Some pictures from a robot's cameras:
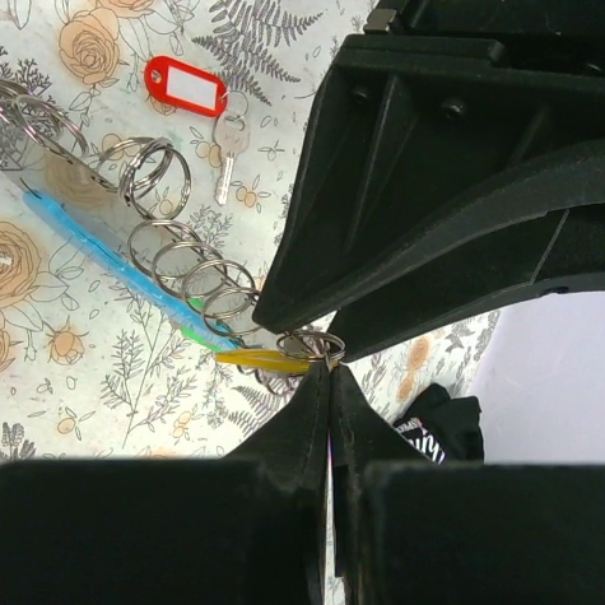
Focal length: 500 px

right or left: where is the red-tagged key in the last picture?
Left
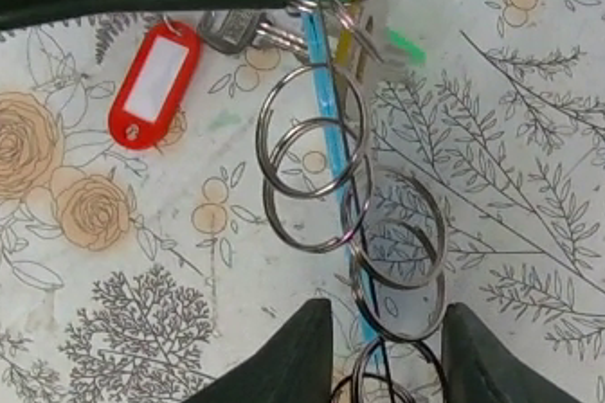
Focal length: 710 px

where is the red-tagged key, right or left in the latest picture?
Left
